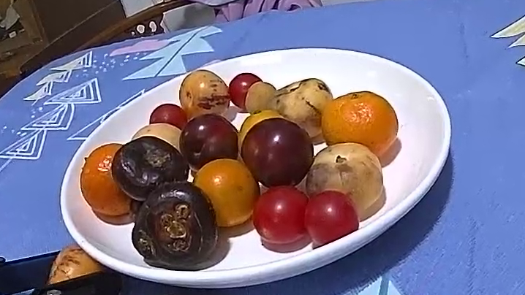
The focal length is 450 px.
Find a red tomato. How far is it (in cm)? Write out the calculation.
Location: (279, 211)
Opposite edges: (280, 186), (280, 244)
Apparent span = 244 - 186 = 58 px
Actual span ≈ 2.9 cm
Depth = focal length × actual span / apparent span = 450 × 2.9 / 58 = 22.5 cm
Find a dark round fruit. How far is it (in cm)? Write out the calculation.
Location: (279, 152)
Opposite edges: (258, 123), (299, 182)
Apparent span = √((299 - 258)² + (182 - 123)²) = 72 px
Actual span ≈ 3.9 cm
Depth = focal length × actual span / apparent span = 450 × 3.9 / 72 = 24.4 cm
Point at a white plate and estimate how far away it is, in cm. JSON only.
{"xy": [417, 145], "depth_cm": 27.1}
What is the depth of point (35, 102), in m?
0.532
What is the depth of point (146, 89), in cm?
47.0
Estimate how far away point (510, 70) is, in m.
0.353
